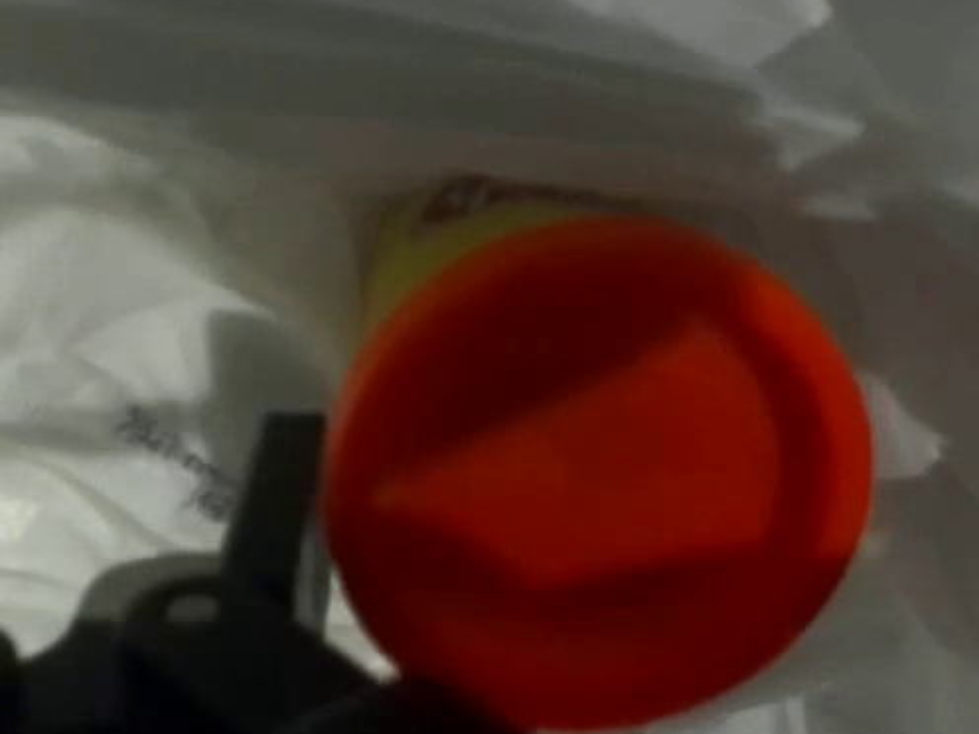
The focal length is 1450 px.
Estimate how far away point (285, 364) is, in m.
0.18
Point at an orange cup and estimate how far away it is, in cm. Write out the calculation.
Pixel: (595, 498)
Opposite edges: (337, 408), (859, 536)
Size in pixels = sqrt((859 - 337)^2 + (536 - 408)^2) = 537 px
Real size: about 5.0 cm
Depth = focal length * real size / size in pixels = 1450 * 5.0 / 537 = 13.5 cm
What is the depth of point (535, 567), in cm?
13.5
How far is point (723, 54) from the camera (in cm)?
16.5
